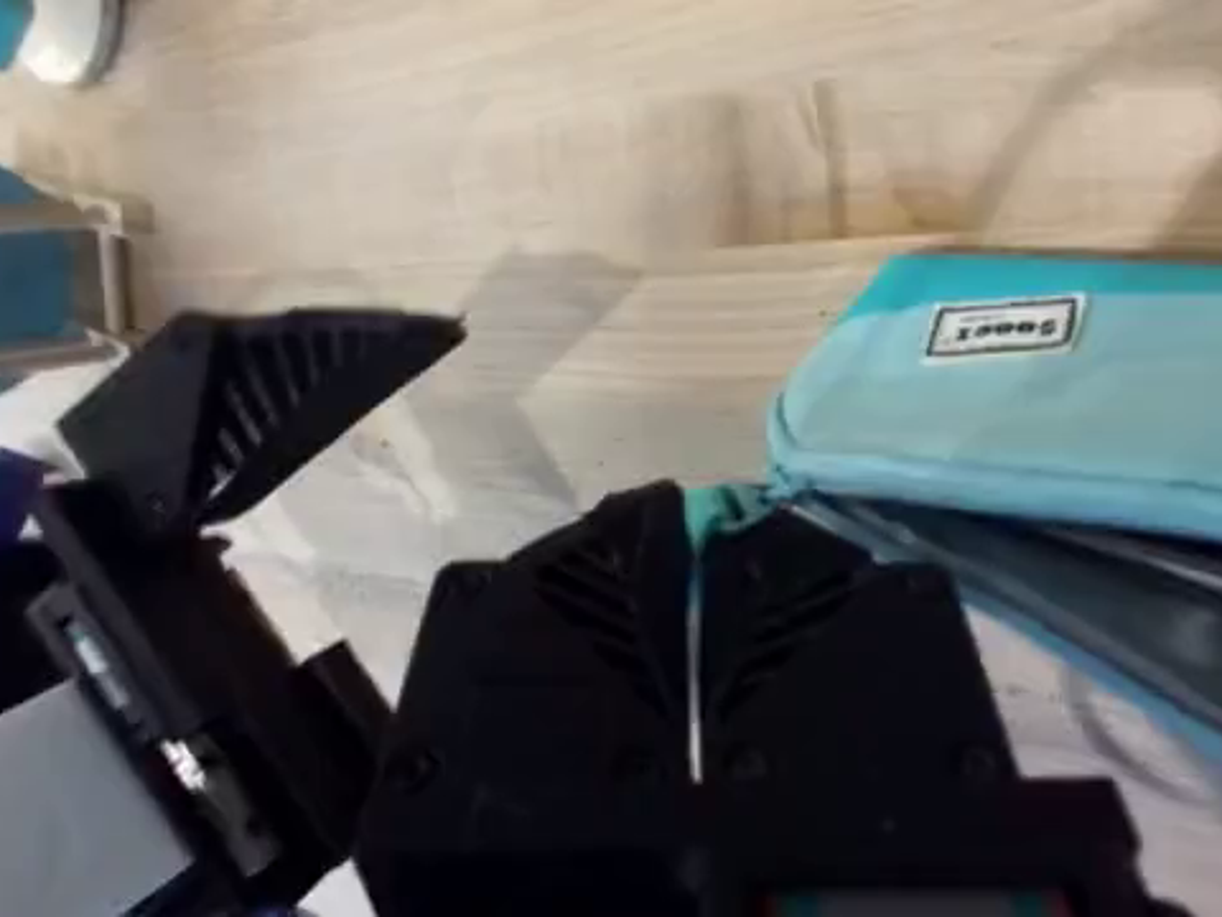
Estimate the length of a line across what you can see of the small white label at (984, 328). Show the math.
Real span ≈ 3.4 cm
Endpoints: (931, 332), (1078, 321)
Span in pixels = √((1078 − 931)² + (332 − 321)²) = 147 px
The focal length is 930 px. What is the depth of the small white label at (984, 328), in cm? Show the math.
Distance from the camera = focal length × real span / span in pixels = 930 × 3.4 / 147 = 21.5 cm
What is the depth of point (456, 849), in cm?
9.6
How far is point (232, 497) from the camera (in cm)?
24.8
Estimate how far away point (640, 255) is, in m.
0.316
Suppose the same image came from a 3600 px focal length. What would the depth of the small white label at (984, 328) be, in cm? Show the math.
Distance from the camera = focal length × real span / span in pixels = 3600 × 3.4 / 147 = 83.3 cm
